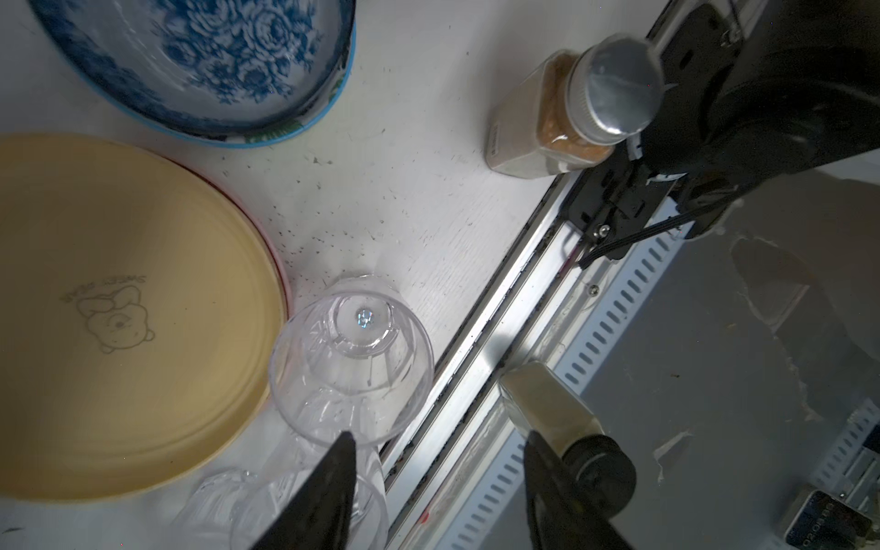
With respect to the fingers, the cream bear-doodle plate seen at (119,310) is located on the left.
Only counting the approach direction, the cream bear-doodle plate seen at (119,310) is forward of the fingertip plane by 10.5 cm.
